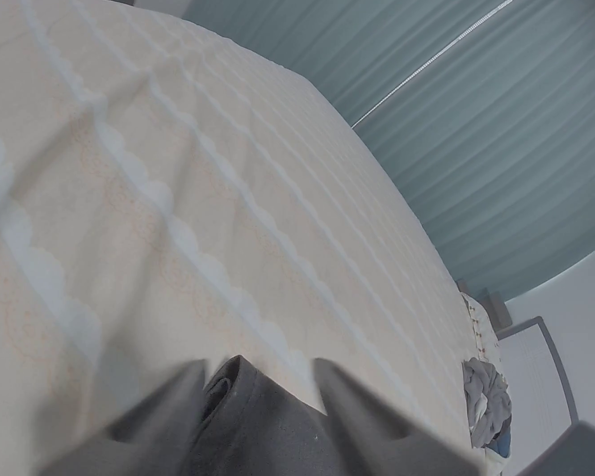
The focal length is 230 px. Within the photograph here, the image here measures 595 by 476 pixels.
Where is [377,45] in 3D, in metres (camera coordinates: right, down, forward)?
(0.515, -1.131, 1.134)

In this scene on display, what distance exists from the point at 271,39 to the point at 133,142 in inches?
67.84

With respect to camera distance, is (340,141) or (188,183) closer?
(188,183)

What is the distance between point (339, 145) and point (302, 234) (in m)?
0.457

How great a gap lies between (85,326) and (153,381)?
39 mm

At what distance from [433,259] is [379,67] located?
113.1 centimetres

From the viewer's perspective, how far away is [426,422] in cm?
24.9

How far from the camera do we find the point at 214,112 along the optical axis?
0.227 m

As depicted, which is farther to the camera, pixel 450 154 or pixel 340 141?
pixel 450 154

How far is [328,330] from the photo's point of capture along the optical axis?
0.189m

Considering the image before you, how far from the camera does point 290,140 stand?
1.128ft

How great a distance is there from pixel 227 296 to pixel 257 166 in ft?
0.483

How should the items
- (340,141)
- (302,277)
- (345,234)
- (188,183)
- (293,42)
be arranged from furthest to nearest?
(293,42)
(340,141)
(345,234)
(302,277)
(188,183)

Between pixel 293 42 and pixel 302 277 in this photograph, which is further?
pixel 293 42

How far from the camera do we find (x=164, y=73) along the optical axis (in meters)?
0.197

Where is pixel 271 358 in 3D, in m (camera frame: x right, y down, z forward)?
(-0.015, 0.075, 0.134)

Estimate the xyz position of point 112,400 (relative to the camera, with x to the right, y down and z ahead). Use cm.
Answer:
(-7.3, 6.7, 6.2)

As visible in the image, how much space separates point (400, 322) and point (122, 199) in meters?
0.356

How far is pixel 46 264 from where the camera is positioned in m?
0.064

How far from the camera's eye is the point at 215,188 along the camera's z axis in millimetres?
170

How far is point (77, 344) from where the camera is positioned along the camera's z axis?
6.2cm

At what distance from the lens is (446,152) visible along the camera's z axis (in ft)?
4.138

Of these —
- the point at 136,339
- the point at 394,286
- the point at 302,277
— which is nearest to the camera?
the point at 136,339
